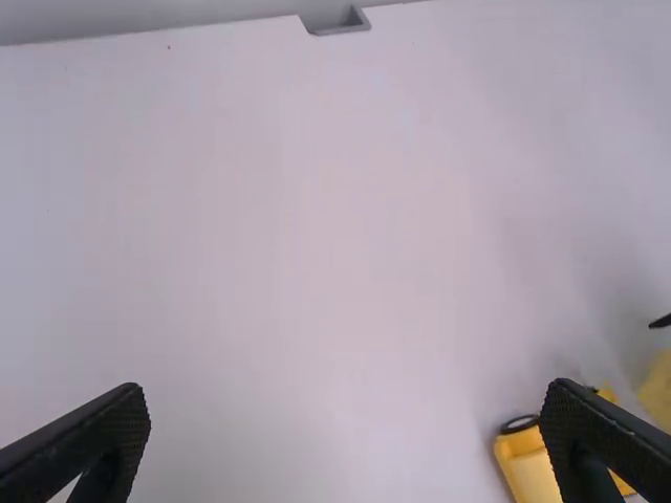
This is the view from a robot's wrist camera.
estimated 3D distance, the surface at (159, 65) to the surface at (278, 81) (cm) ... 9.5
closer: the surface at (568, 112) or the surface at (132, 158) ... surface at (132, 158)
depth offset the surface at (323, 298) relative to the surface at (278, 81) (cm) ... -7.0
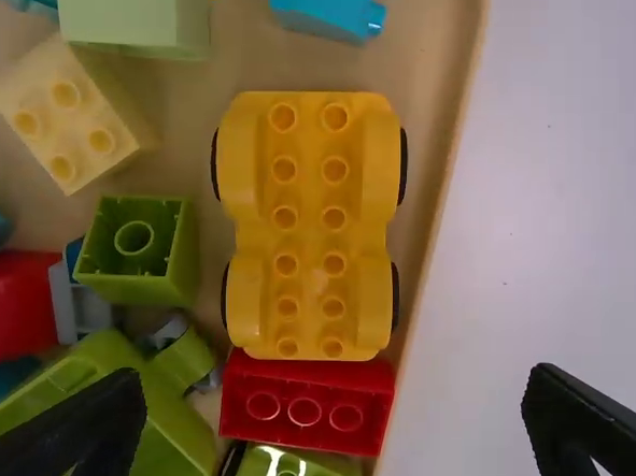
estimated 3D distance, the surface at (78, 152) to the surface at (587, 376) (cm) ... 22.0
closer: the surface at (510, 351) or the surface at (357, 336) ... surface at (357, 336)
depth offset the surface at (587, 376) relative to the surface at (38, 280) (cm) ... 2.4
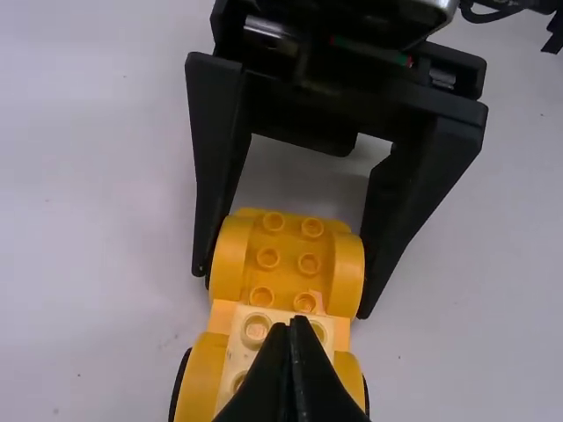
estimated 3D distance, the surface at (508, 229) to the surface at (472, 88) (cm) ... 9.5
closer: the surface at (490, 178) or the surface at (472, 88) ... surface at (472, 88)
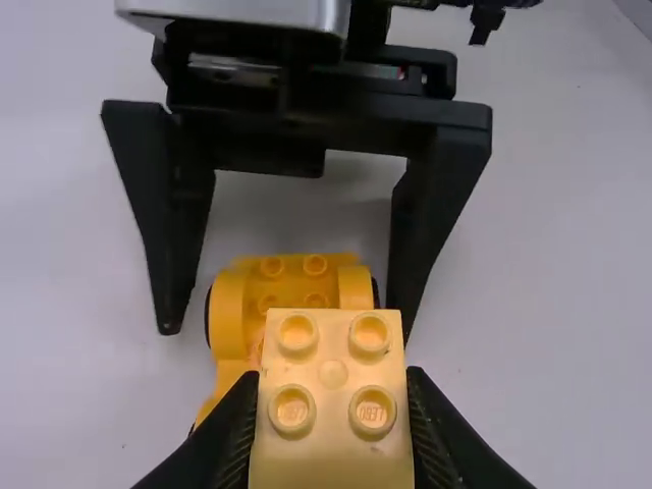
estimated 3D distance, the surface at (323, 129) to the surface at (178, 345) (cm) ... 10.1
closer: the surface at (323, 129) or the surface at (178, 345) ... surface at (323, 129)
